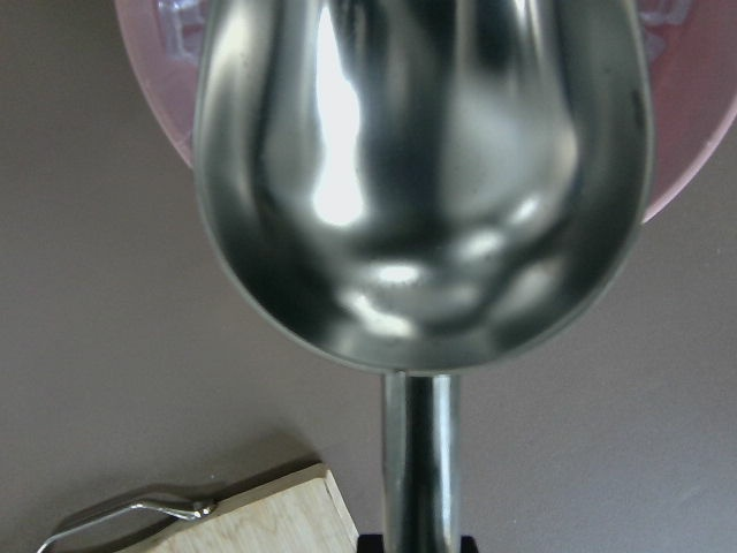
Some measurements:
distance from camera to pixel (688, 457)? Reply in plain English.
=> Pixel (688, 457) sits about 11.0 inches away.
How far away does pixel (270, 461) sit from the point where this was shot? Reply in plain English.
=> Close to 10.8 inches.
Which is more close to camera, pixel (638, 139) or pixel (81, 19)? Reply in plain English.
=> Pixel (638, 139) is closest.
Who is nearer to the camera, pixel (400, 357) or pixel (666, 20)? Reply in plain English.
=> That's pixel (400, 357).
What is the depth value of pixel (54, 247)? Reply in plain English.
=> Approximately 10.2 inches.
So how far is pixel (688, 457) from pixel (270, 461)? Reply in plain English.
=> They're about 8.6 inches apart.
